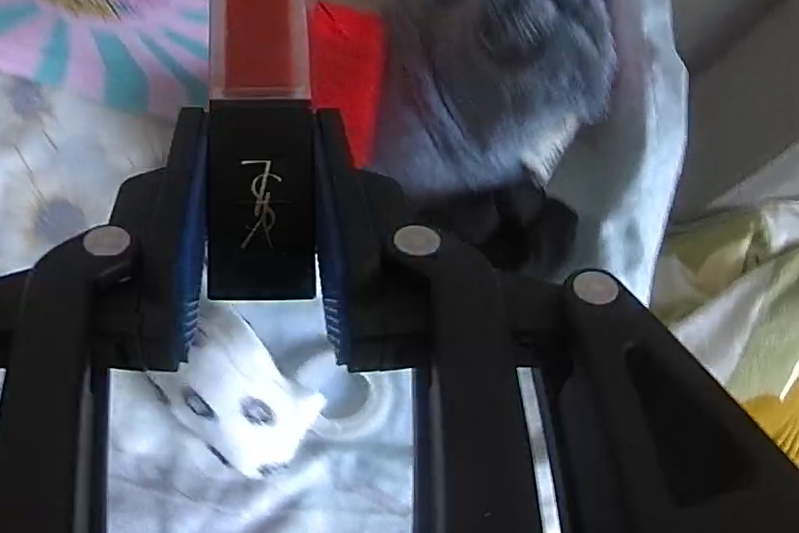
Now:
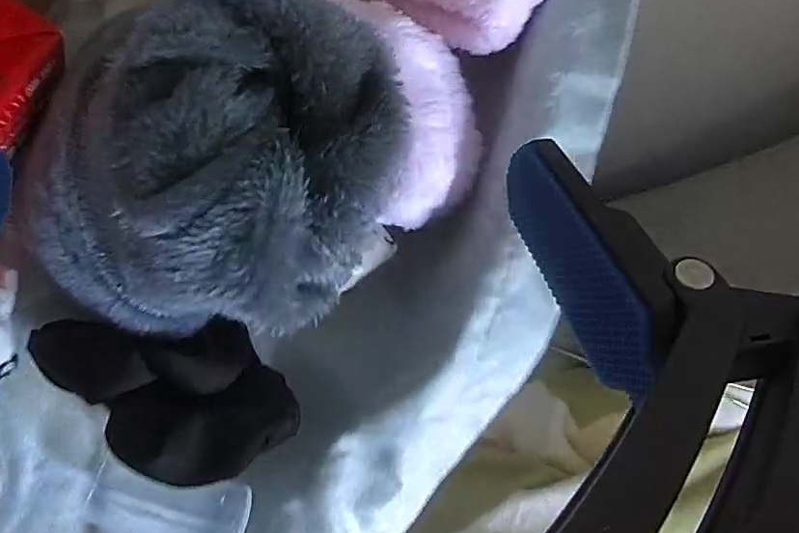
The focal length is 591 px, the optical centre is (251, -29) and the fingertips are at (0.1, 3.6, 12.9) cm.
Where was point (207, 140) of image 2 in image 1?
[549, 26]
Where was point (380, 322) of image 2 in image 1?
[587, 164]
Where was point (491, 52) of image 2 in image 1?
out of view
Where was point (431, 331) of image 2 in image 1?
[625, 145]
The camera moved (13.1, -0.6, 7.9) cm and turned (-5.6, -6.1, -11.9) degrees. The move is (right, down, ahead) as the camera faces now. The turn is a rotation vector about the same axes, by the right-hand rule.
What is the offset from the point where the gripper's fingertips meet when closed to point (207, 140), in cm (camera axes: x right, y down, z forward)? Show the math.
Match in image 1: (549, 26)
Lens distortion: too large to triangulate
Depth ≈ 11.3 cm
Right of the camera = (x - centre x) * depth / focal length = (207 - 251) * 11.3 / 591 = -0.8 cm
Down from the camera = (y - centre y) * depth / focal length = (140 - (-29)) * 11.3 / 591 = 3.2 cm
Offset = (right, down, depth) - fingertips = (-0.8, 3.2, 11.3) - (0.1, 3.6, 12.9) = (-0.9, -0.4, -1.6) cm
Between the fingers? yes
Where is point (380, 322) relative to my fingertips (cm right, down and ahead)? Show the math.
Match in image 1: (587, 164)
Lens distortion: too large to triangulate
Depth ≈ 15.5 cm
Right of the camera ≈ 4.0 cm
Down from the camera ≈ 10.7 cm
Offset = (right, down, depth) - fingertips = (4.0, 10.7, 15.5) - (0.1, 3.6, 12.9) = (3.9, 7.1, 2.6) cm
Between the fingers? no
